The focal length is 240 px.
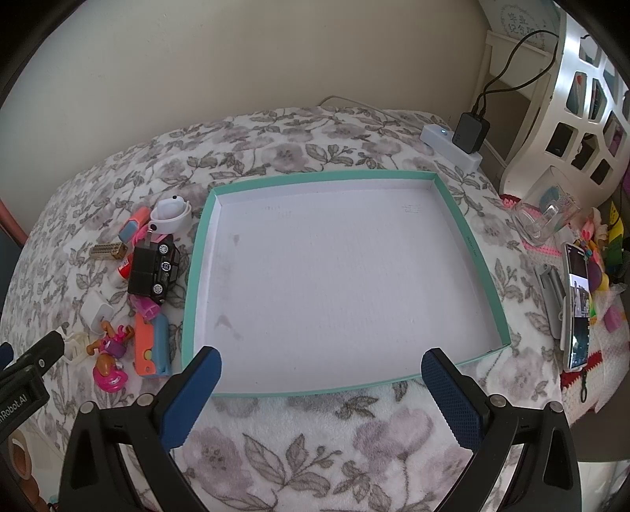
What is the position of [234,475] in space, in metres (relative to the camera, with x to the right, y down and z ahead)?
(-0.074, 0.173, 0.149)

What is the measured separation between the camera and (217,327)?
0.215 metres

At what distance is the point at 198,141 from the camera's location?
0.389m

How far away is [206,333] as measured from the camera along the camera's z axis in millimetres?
211

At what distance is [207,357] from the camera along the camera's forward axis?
0.089m

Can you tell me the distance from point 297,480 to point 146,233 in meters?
0.326

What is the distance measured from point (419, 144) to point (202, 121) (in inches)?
19.75

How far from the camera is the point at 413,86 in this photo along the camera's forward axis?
0.403m

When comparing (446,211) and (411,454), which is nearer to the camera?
(411,454)

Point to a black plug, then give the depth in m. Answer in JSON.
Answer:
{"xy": [473, 131], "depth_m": 0.273}

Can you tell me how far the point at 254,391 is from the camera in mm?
188

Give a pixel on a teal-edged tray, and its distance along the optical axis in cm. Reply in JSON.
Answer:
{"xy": [465, 232], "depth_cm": 23.8}

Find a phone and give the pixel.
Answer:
(577,303)

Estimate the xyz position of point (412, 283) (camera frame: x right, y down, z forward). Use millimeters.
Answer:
(94, 6, 232)

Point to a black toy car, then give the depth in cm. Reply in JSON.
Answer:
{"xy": [165, 267], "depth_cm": 22.0}

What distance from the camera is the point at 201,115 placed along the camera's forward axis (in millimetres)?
444

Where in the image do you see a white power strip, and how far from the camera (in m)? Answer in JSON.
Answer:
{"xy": [449, 147], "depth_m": 0.327}

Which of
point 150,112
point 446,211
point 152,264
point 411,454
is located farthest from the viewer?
point 150,112

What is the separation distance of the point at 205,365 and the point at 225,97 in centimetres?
58.7

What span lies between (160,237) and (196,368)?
237mm

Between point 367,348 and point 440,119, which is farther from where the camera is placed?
point 440,119

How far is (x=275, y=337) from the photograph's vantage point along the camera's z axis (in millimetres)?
211
